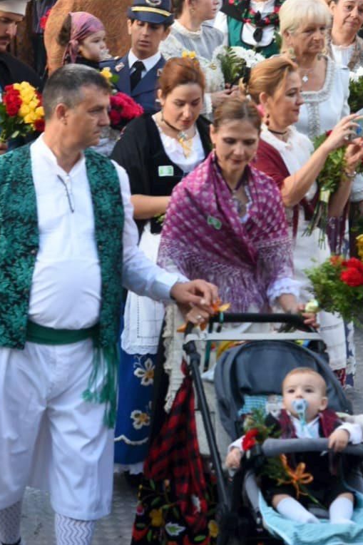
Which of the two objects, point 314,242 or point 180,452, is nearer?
point 180,452

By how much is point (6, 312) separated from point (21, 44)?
775 cm

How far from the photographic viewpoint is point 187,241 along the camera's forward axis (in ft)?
18.2

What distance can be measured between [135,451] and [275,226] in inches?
49.8

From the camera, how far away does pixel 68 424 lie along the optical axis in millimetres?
5150

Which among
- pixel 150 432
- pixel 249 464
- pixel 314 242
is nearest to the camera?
pixel 249 464

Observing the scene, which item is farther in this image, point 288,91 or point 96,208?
point 288,91

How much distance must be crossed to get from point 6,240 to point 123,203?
0.42m

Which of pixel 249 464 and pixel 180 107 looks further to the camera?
pixel 180 107

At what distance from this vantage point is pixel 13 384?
5.10 metres

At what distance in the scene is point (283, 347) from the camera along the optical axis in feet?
17.1

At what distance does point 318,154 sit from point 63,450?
1.80 metres

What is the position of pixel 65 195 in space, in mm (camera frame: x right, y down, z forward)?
(-372, -248, 5095)

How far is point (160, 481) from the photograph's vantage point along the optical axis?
540 centimetres

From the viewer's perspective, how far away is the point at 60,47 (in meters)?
7.80

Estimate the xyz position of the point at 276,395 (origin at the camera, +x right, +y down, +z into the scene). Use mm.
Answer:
(301, 390, 5095)

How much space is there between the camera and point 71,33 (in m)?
7.64

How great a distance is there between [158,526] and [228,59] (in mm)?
2950

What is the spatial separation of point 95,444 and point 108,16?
16.8ft

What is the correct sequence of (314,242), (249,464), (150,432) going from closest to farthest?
1. (249,464)
2. (150,432)
3. (314,242)

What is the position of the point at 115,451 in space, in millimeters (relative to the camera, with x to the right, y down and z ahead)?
(-265, 711, 6379)

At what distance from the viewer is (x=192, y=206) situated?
5.52m

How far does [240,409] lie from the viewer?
5031 millimetres
